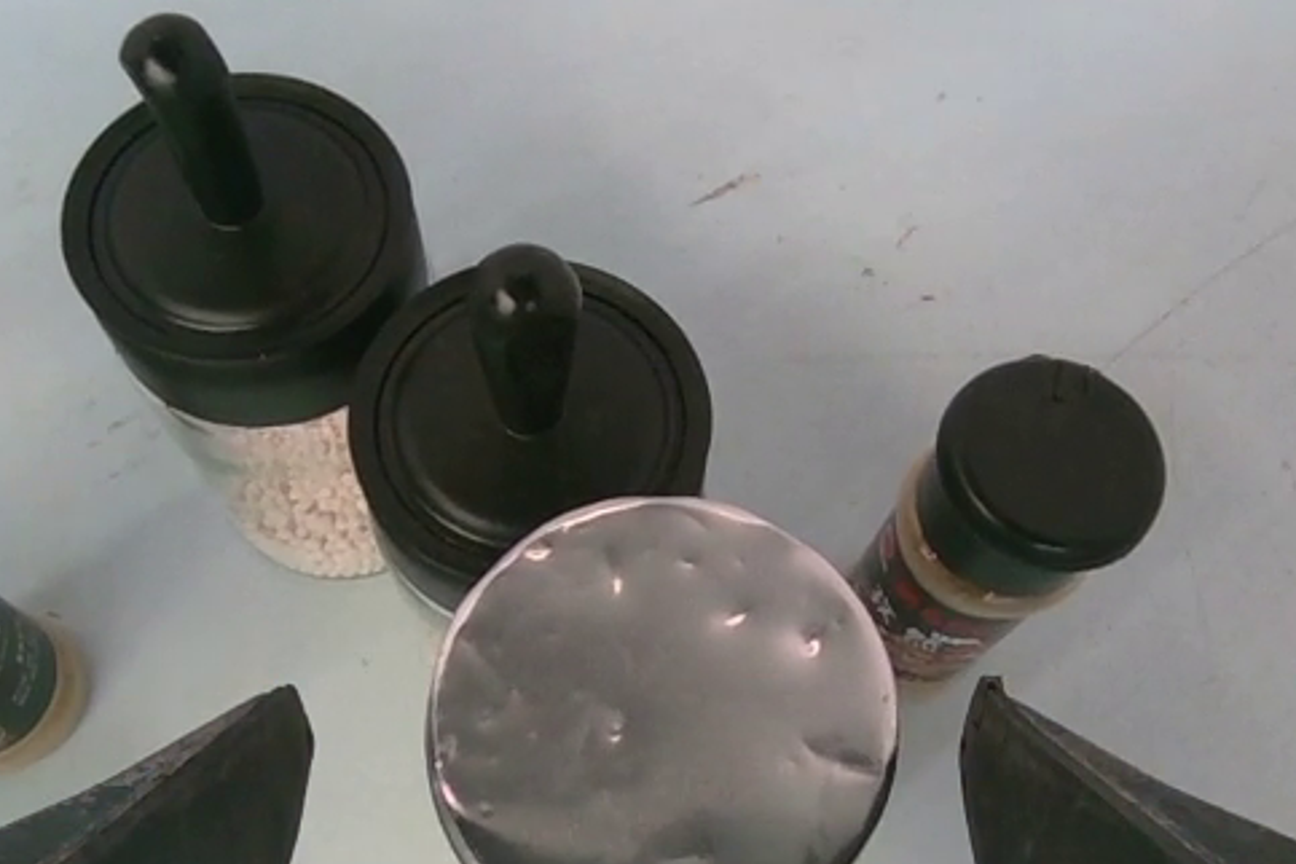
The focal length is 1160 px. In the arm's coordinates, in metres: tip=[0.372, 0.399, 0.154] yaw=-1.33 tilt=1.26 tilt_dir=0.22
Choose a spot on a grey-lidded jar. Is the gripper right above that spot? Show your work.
Grey-lidded jar: at (664, 723)
Where the gripper would land: (630, 718)
Gap right in the picture: about 0.004 m
Gap up in the picture: about -0.004 m
Picture right, in the arm's axes = (cos(yaw), sin(yaw)) = (cos(-1.33), sin(-1.33)) = (0.238, -0.971)
Picture up, in the arm's axes = (-sin(yaw), cos(yaw)) = (0.971, 0.238)
Move = gap right * picture right + gap up * picture up = 0.004 * (0.238, -0.971) + (-0.004) * (0.971, 0.238) = (-0.003, -0.005) m
New position = tip + move = (0.372, 0.399) + (-0.003, -0.005) = (0.369, 0.394) m
Length of the move = sqrt((-0.003)^2 + (-0.005)^2) = 0.006 m
Lined up (within 0.02 m)? 0.006 < 0.02, so yes
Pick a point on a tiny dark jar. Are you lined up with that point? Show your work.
Tiny dark jar: at (1029, 481)
Where the gripper would land: (630, 718)
Gap right in the picture: about 0.070 m
Gap up in the picture: about 0.051 m
Picture right, in the arm's axes = (cos(yaw), sin(yaw)) = (cos(-1.33), sin(-1.33)) = (0.238, -0.971)
Picture up, in the arm's axes = (-sin(yaw), cos(yaw)) = (0.971, 0.238)
Move = gap right * picture right + gap up * picture up = 0.070 * (0.238, -0.971) + 0.051 * (0.971, 0.238) = (0.066, -0.056) m
New position = tip + move = (0.372, 0.399) + (0.066, -0.056) = (0.438, 0.343) m
Length of the move = sqrt(0.066^2 + (-0.056)^2) = 0.087 m
Lined up (within 0.02 m)? 0.087 >= 0.02, so no
